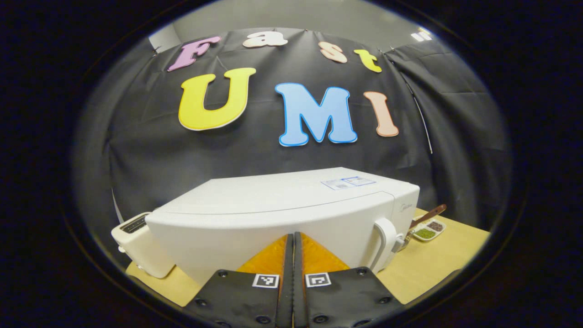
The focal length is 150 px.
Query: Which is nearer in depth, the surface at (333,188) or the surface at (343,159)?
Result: surface at (333,188)
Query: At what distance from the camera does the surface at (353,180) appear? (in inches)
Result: 10.8
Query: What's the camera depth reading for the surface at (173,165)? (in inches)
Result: 17.5
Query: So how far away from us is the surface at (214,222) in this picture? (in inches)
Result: 5.0
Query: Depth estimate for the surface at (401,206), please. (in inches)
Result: 6.6
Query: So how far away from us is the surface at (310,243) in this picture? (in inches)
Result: 4.5
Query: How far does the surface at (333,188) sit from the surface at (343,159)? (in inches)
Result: 15.7
